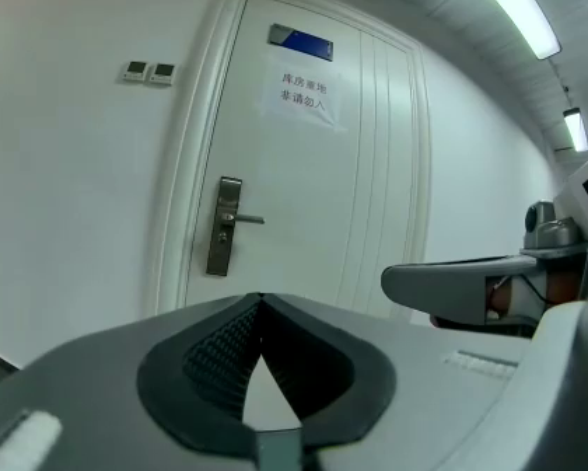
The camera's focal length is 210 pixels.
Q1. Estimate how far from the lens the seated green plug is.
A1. I can't tell, because I don't see any seated green plug.

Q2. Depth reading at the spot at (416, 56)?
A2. The spot at (416, 56) appears at a camera distance of 33.6 inches.

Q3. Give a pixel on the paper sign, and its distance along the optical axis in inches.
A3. (303, 96), 26.9 inches

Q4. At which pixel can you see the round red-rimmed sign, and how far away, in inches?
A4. I can't see the round red-rimmed sign here.

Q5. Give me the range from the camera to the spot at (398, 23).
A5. The range from the camera to the spot at (398, 23) is 31.4 inches.

